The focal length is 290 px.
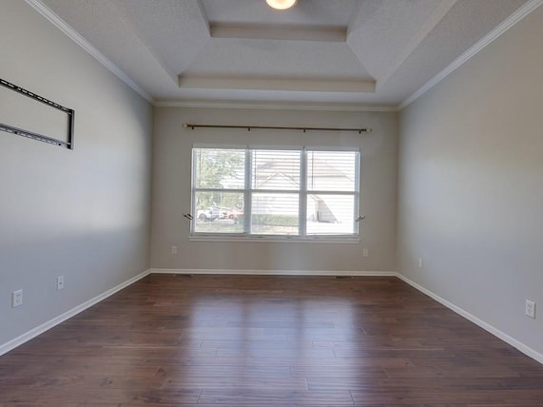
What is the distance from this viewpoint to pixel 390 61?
3.15 m

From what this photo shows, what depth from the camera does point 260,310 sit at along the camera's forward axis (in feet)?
9.63

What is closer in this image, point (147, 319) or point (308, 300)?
point (147, 319)

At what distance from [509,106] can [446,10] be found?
899mm

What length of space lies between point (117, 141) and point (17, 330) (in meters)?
2.06

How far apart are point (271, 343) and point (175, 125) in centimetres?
336

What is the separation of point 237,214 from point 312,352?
259 centimetres

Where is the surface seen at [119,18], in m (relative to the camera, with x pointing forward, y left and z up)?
(2.45, 1.24, 1.51)

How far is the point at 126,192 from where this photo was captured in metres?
3.65

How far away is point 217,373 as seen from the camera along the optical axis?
1871 mm

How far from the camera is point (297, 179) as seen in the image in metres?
4.38

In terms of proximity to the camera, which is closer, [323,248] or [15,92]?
[15,92]

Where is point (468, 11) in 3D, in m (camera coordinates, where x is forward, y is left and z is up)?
(2.15, -1.47, 1.43)

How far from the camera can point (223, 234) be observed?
439 centimetres

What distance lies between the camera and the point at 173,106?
4366mm

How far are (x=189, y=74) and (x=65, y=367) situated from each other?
3.20 meters

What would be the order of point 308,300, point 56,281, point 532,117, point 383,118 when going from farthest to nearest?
point 383,118 → point 308,300 → point 56,281 → point 532,117

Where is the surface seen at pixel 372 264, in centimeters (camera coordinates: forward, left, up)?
(435, -151, -92)

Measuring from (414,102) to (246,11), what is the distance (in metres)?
2.43

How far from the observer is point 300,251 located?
4358mm

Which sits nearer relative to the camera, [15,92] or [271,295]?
[15,92]

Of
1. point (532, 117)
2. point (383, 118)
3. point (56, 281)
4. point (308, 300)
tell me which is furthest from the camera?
point (383, 118)

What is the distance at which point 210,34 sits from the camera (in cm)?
305
